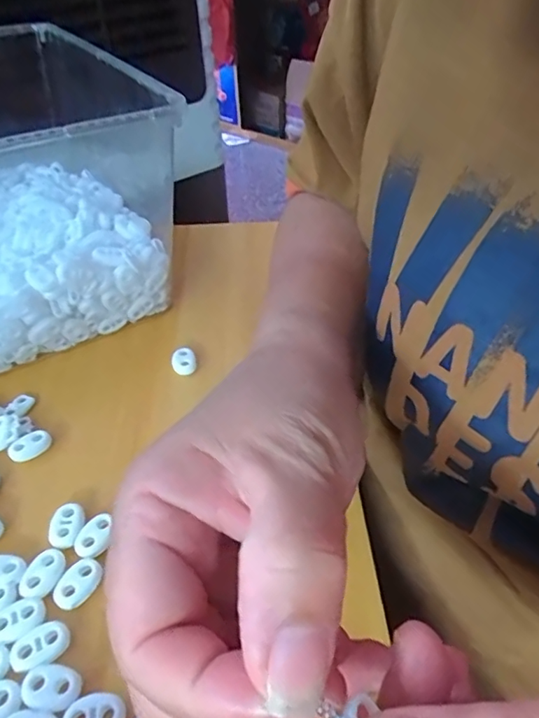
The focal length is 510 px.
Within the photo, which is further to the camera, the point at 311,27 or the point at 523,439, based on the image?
the point at 311,27

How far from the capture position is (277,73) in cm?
221.0

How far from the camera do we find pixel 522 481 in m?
0.179

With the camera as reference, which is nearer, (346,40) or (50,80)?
(346,40)

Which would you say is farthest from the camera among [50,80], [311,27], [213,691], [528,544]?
[311,27]

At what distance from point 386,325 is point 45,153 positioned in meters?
0.421

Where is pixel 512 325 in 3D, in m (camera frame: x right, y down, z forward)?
(0.084, -0.012, 0.176)

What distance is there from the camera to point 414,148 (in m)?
0.189

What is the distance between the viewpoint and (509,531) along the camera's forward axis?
20.7cm

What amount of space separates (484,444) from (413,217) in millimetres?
88

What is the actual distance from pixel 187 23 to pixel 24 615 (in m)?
0.969

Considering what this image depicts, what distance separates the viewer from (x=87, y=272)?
0.311m

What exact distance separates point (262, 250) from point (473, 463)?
1.005ft

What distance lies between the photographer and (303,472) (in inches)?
4.82

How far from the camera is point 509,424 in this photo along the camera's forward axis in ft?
0.587

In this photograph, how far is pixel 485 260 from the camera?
0.176 metres

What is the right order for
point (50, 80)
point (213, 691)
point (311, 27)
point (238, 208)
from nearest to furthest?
point (213, 691) → point (50, 80) → point (238, 208) → point (311, 27)

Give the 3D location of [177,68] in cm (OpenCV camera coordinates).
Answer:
(-15.6, -49.2, 85.8)

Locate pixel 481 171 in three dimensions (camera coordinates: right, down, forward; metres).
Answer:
(0.072, -0.063, 0.171)

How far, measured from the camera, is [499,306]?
176 mm

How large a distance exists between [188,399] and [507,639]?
0.204m

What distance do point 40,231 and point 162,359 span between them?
13.5 cm

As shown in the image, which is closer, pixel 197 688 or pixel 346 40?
pixel 197 688
